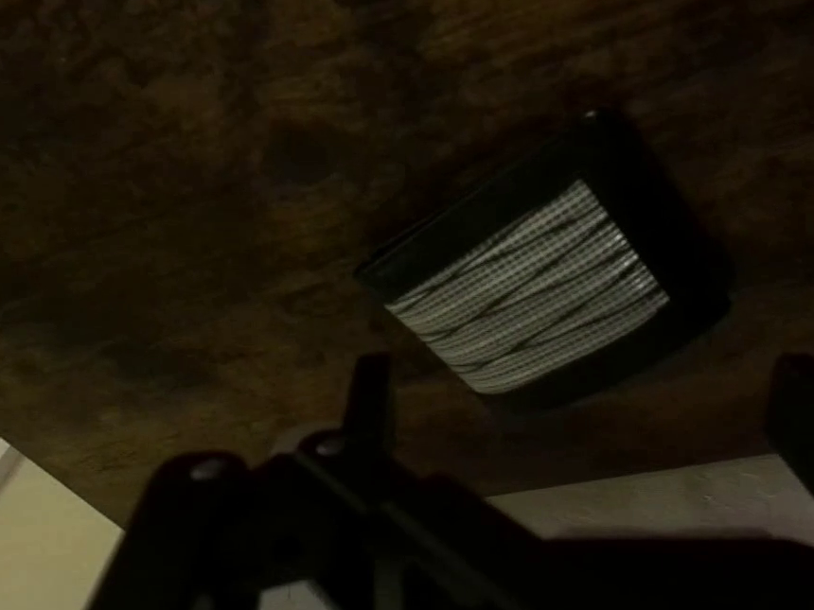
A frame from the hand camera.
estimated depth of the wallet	248 millimetres
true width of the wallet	109 millimetres
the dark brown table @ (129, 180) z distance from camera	272 millimetres
